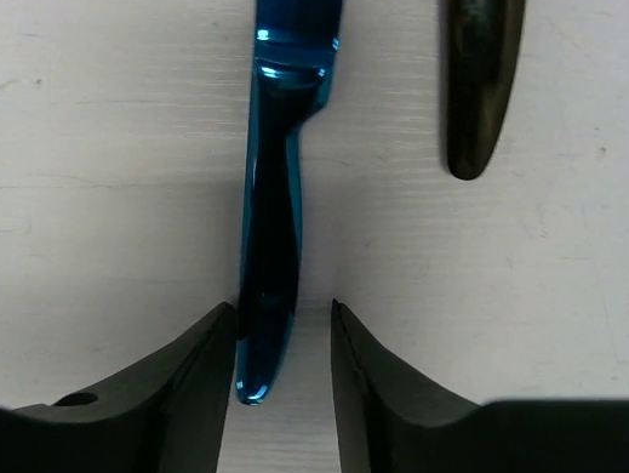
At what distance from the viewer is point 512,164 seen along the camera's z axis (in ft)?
0.42

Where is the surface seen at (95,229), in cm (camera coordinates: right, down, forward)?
(-6.4, -0.2, 13.6)

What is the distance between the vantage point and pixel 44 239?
0.451 ft

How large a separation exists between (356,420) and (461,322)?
3.06 inches

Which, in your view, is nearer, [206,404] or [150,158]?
[206,404]

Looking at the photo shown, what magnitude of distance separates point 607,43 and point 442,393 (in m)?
0.09

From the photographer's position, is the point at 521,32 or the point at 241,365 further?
the point at 241,365

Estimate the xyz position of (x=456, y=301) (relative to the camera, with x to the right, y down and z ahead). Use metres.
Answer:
(0.043, 0.020, 0.145)

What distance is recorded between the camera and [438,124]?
0.402 ft

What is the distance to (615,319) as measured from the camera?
147 millimetres

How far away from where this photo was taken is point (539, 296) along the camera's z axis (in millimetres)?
144

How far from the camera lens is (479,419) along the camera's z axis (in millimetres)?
36

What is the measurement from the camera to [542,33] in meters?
0.11

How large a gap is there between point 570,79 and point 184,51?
9.3cm

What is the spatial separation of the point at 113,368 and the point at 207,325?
0.203 ft

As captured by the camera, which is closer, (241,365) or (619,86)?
(619,86)

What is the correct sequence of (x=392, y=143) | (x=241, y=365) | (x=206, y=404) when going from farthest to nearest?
(x=241, y=365)
(x=392, y=143)
(x=206, y=404)

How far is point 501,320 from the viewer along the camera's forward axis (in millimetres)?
148

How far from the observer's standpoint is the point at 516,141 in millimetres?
124

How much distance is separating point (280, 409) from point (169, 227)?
0.08m

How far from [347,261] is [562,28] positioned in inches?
3.07

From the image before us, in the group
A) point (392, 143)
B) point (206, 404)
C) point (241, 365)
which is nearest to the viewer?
point (206, 404)

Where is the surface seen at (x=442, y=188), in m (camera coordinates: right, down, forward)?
(0.035, -0.013, 0.130)
